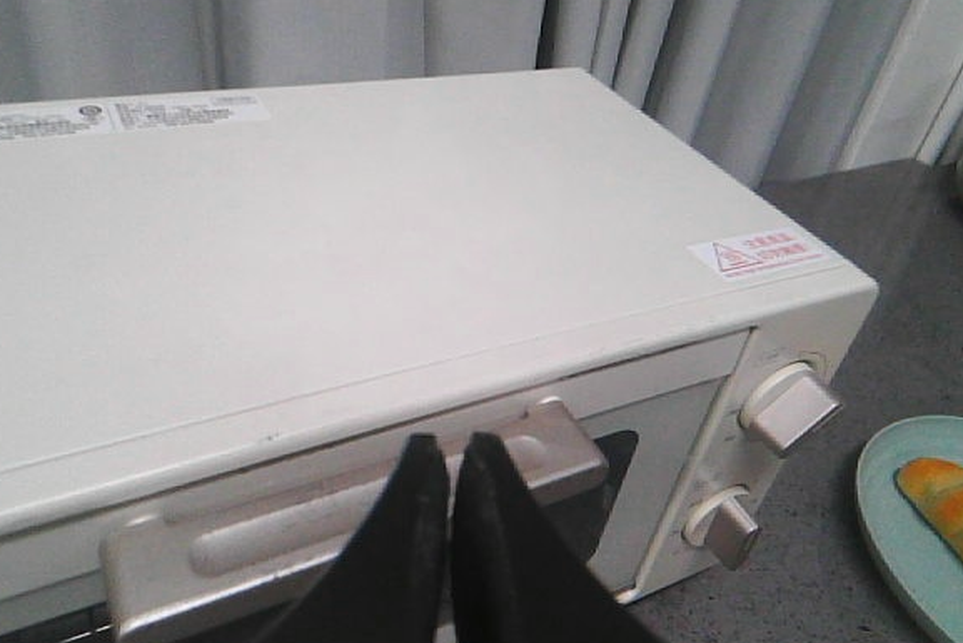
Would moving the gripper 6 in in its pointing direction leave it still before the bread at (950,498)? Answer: Yes.
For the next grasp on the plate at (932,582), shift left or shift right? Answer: Easy: right.
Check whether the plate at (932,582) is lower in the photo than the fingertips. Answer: Yes.
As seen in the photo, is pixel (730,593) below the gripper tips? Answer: Yes.
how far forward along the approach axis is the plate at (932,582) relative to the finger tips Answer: Roughly 24.6 cm ahead of the tips.
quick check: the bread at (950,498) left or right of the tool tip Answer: Going by the photo, right.
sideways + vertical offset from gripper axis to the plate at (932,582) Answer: The gripper should go 25.1 cm right and 23.7 cm down.
